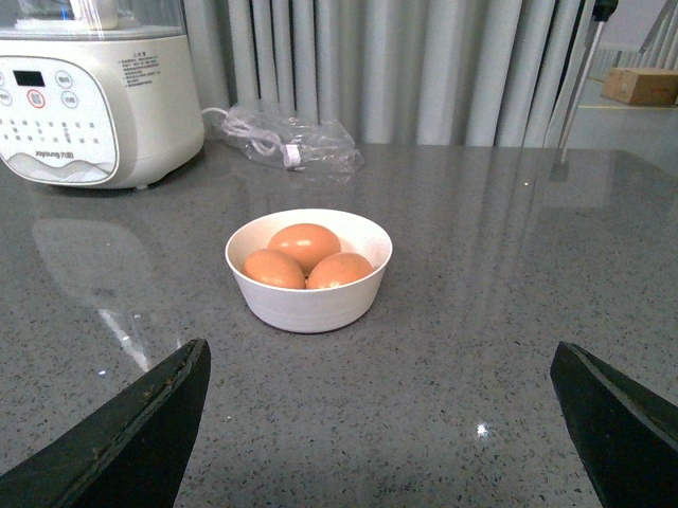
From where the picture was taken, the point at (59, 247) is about 0.398 m away.
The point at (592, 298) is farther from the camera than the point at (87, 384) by 0.077 m.
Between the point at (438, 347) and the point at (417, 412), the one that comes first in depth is the point at (417, 412).
